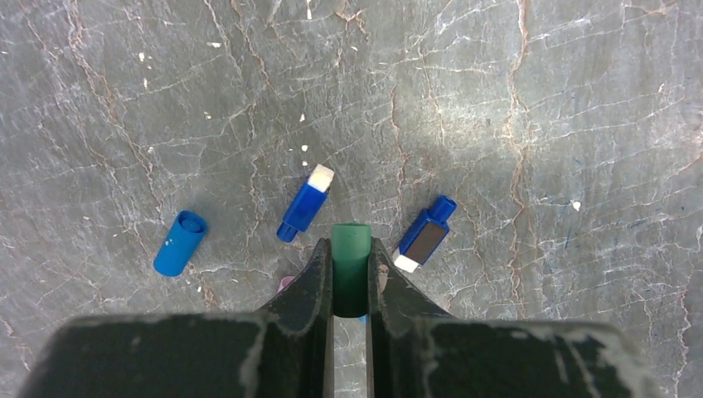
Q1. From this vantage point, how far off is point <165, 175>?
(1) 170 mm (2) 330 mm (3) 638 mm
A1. (1) 170 mm

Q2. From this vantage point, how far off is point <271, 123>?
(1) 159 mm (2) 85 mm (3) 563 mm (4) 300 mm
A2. (1) 159 mm

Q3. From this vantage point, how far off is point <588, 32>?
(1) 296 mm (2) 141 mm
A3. (2) 141 mm

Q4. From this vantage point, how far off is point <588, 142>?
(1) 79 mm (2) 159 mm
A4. (2) 159 mm

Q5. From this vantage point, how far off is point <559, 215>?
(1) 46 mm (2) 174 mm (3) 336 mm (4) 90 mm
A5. (2) 174 mm

